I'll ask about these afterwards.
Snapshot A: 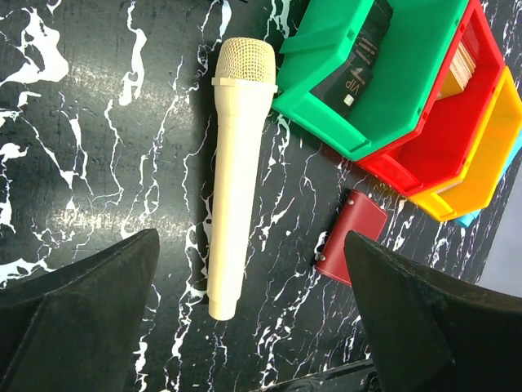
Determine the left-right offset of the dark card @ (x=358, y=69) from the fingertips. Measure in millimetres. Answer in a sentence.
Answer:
It's 103 mm to the right.
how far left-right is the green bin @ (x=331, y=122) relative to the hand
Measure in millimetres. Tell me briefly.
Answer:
Close to 68 mm to the right.
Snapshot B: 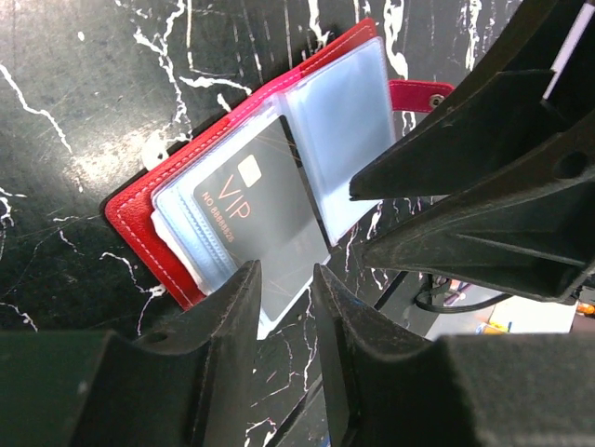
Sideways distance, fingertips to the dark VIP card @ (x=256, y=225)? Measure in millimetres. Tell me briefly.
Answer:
Roughly 13 mm to the left.
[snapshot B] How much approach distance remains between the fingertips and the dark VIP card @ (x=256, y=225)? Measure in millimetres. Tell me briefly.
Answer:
About 19 mm.
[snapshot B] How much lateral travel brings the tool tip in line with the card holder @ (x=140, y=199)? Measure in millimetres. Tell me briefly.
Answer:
49 mm to the left or so.
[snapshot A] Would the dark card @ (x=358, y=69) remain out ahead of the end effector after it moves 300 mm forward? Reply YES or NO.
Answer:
NO
